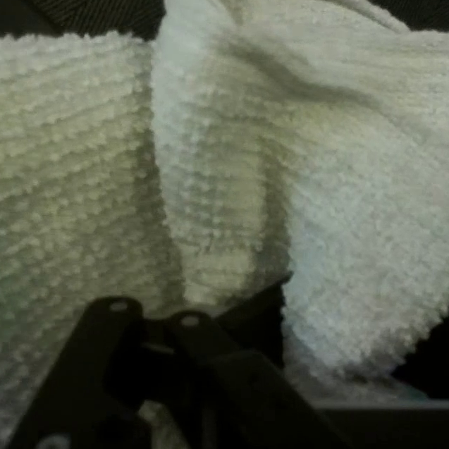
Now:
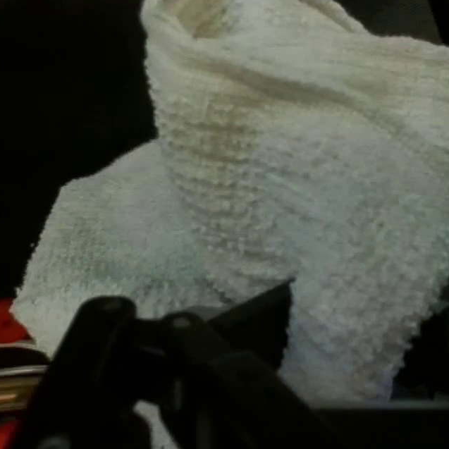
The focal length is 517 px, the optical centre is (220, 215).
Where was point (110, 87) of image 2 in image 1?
out of view
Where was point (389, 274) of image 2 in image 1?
moved
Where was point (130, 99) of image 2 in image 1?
out of view
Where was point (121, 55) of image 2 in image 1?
out of view
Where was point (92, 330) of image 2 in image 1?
on the gripper
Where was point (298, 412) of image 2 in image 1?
on the gripper
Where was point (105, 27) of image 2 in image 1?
out of view
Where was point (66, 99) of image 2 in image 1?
out of view
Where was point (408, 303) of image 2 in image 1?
moved
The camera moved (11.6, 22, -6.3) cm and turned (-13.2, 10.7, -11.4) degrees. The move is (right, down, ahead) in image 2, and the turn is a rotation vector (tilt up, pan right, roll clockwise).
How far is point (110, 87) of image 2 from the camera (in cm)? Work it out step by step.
Match in image 1: out of view, so can't triangulate
Depth by eye ≈ 33.6 cm
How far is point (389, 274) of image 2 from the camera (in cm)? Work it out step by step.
Match in image 1: it moved, so can't triangulate
Depth by eye ≈ 12.9 cm
